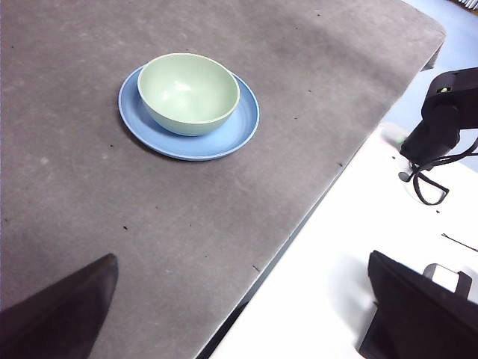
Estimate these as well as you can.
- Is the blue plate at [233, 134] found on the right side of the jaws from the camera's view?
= no
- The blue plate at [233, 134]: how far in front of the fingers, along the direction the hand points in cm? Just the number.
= 37.8
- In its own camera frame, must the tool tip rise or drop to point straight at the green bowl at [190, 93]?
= up
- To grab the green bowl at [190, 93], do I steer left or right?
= left
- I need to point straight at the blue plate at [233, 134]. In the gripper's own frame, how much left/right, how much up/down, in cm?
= 1.7 left, 4.0 down
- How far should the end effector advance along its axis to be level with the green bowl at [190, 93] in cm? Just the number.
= 42.5
